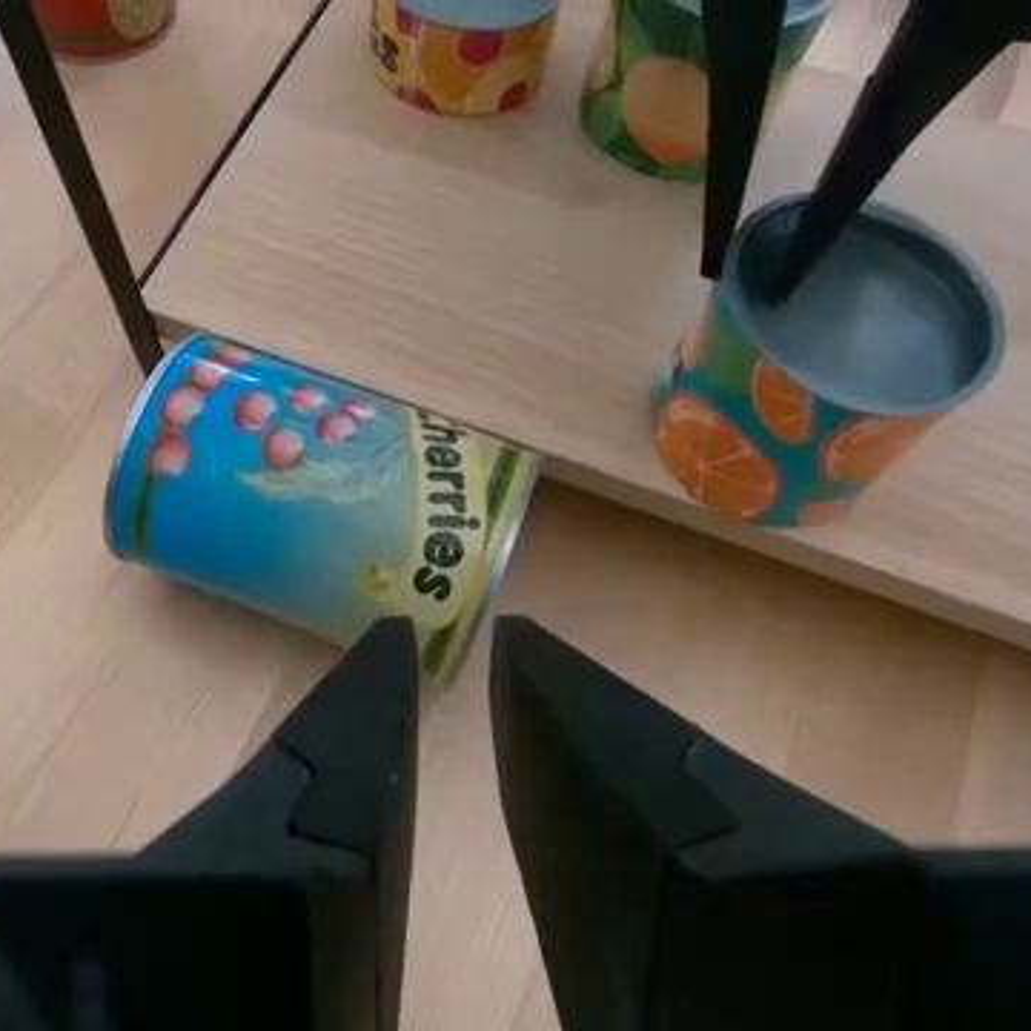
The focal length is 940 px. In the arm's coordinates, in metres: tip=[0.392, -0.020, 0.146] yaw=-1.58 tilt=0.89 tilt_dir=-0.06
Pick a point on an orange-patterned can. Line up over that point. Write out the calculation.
Orange-patterned can: at (462, 47)
Going straight down, the gripper lands at: (379, 888)
Offset right in the image ≈ 0.021 m
Offset up in the image ≈ 0.234 m
Image right, in the arm's axes = (cos(yaw), sin(yaw)) = (cos(-1.58), sin(-1.58)) = (-0.009, -1.000)
Image up, in the arm's axes = (-sin(yaw), cos(yaw)) = (1.000, -0.009)
Move = offset right × image right + offset up × image up = 0.021 × (-0.009, -1.000) + 0.234 × (1.000, -0.009) = (0.234, -0.023) m
New position = tip + move = (0.392, -0.020) + (0.234, -0.023) = (0.626, -0.043) m
Length of the move = √(0.234² + (-0.023)²) = 0.235 m
Lined up before the move (within 0.02 m)? 0.235 ≥ 0.02, so no
